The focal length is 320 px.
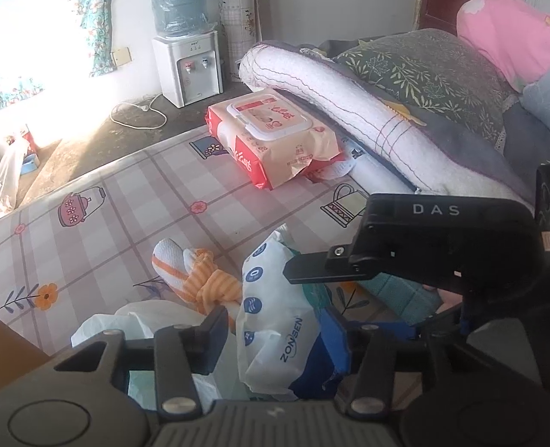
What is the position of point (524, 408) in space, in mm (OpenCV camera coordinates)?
(57, 41, 46)

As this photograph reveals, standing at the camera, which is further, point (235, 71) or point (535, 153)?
point (235, 71)

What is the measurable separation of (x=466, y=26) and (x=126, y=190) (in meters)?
0.828

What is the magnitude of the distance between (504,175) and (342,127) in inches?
8.04

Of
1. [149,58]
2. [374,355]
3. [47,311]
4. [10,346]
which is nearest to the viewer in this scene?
[374,355]

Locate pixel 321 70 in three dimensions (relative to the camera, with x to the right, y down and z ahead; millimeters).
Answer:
(61, -205, 388)

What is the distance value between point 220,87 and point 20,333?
153.4cm

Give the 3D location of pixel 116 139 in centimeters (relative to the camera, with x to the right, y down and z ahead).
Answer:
(-74.7, -40.2, 134.6)

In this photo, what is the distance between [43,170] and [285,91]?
4.535 feet

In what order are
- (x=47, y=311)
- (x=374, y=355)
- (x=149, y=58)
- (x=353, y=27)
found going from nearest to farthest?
(x=374, y=355)
(x=47, y=311)
(x=149, y=58)
(x=353, y=27)

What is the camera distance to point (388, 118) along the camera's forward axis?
1.104ft

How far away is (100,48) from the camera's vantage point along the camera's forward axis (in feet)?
4.047

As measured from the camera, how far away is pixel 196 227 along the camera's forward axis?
345mm

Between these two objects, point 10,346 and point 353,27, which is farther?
point 353,27

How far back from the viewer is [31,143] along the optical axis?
1284 millimetres

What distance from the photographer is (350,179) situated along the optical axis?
1.268 feet

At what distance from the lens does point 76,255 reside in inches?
12.71

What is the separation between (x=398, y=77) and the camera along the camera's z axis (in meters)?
0.391

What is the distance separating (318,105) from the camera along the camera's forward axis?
16.06 inches

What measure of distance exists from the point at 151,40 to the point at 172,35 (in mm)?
212

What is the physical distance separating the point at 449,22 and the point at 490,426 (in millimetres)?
2825

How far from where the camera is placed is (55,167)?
4.104 feet

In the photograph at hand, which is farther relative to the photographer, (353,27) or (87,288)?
(353,27)
